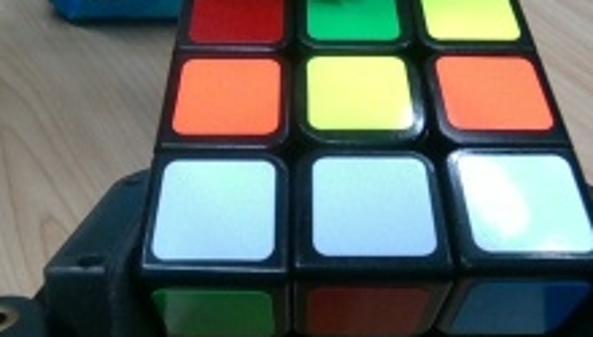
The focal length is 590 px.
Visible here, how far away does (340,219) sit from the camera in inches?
2.58

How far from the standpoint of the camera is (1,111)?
0.228 meters

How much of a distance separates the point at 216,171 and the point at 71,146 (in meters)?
0.171

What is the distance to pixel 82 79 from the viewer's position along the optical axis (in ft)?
0.820

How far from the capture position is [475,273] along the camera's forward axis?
0.062 m

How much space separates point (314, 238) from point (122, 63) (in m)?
0.221

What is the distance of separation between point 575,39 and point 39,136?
29.5 cm

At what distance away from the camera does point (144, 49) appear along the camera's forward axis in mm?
271

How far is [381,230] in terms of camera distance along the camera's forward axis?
0.065 meters

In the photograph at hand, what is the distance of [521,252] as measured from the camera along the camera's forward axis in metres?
0.062

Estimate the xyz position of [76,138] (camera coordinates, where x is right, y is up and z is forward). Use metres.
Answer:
(-0.085, 0.011, 0.225)

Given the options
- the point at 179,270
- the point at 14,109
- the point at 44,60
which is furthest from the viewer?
the point at 44,60

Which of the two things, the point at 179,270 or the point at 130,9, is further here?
the point at 130,9

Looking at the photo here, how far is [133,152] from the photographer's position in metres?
0.225

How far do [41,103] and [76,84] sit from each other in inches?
0.70

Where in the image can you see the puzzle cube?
[362,190]

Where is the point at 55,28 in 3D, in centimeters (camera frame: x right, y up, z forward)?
(-11.2, 6.5, 27.2)

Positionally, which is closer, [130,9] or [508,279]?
[508,279]
